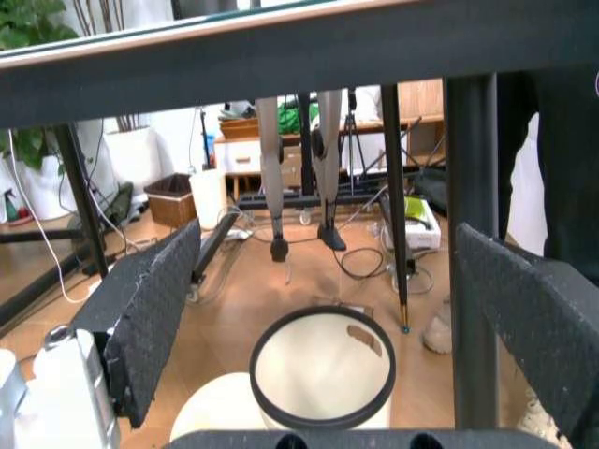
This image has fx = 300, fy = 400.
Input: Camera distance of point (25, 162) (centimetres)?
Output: roughly 243.0 centimetres
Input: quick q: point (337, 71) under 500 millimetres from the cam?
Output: yes
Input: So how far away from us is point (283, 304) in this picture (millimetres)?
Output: roughly 1409 millimetres
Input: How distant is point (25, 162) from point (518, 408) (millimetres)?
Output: roughly 3330 millimetres
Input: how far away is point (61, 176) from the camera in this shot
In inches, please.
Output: roughly 100.1 inches
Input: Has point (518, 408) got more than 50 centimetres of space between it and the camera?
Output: yes
